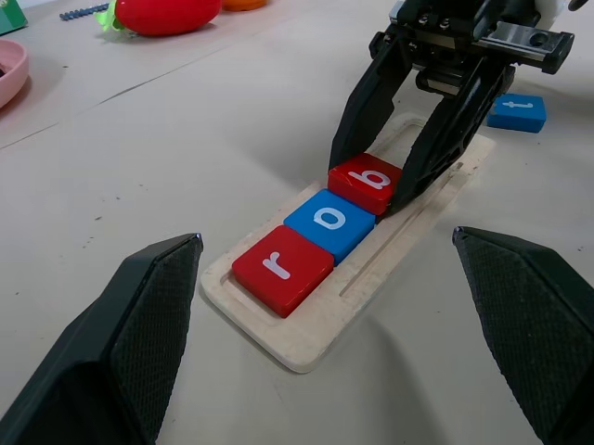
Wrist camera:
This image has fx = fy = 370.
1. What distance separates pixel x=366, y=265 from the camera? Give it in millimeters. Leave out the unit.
150
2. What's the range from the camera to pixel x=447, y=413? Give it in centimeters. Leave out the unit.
11.0
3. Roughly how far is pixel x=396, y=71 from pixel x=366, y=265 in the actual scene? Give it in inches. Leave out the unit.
3.9
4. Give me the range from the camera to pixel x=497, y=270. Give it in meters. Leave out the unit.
0.081
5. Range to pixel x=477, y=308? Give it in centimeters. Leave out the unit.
9.0
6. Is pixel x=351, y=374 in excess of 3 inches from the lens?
yes
